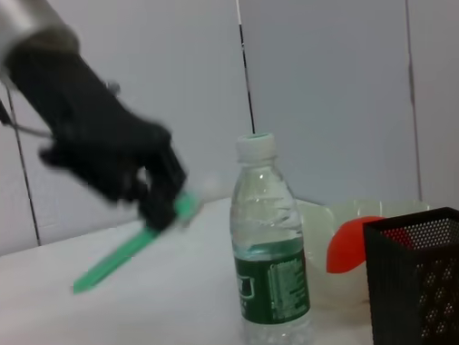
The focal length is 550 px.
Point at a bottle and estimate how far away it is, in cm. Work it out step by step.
Location: (266, 219)
Opposite edges: (233, 247), (302, 240)
Apparent size = √((302 − 233)² + (247 − 240)²) = 69 px
Actual size ≈ 5.7 cm
Distance from the camera = focal length × actual size / apparent size = 550 × 5.7 / 69 = 45.4 cm
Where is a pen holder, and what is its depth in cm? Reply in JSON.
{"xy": [439, 264], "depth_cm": 34.1}
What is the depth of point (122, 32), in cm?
89.0
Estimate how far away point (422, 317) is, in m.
0.346
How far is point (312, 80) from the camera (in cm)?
82.7
